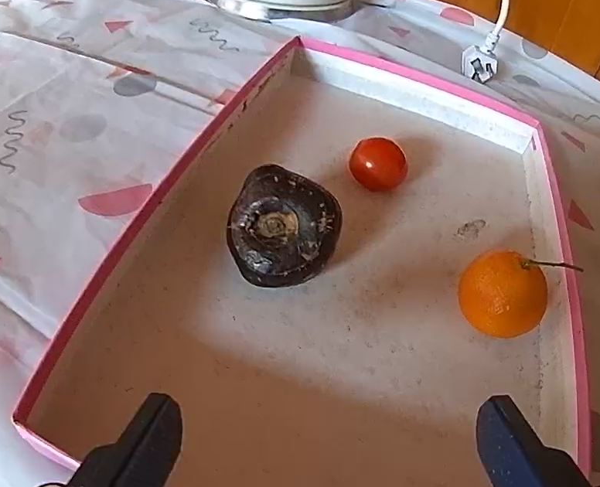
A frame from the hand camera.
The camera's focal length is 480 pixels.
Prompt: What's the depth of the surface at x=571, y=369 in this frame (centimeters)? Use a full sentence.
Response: Along the camera's viewing axis, the surface at x=571, y=369 is 16.6 centimeters out.

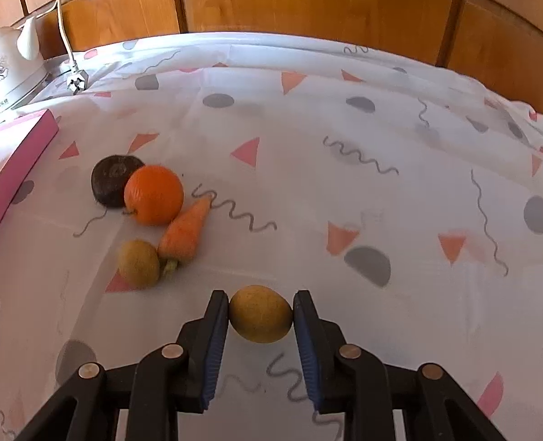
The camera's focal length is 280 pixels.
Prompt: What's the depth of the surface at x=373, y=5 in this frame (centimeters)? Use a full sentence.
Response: Along the camera's viewing axis, the surface at x=373, y=5 is 26.5 centimeters out.

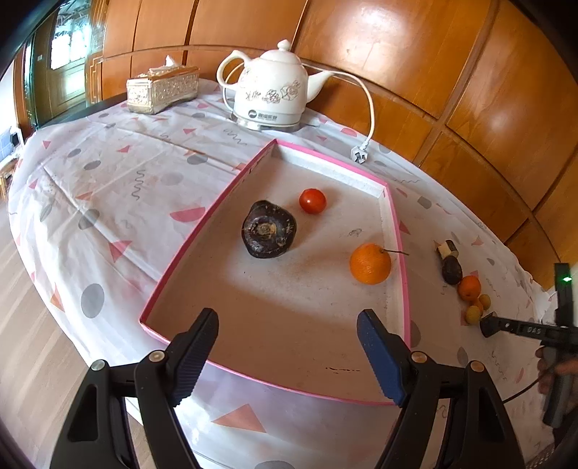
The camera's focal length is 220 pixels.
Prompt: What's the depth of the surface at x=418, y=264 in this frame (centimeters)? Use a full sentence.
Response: Along the camera's viewing axis, the surface at x=418, y=264 is 25.8 centimeters out.

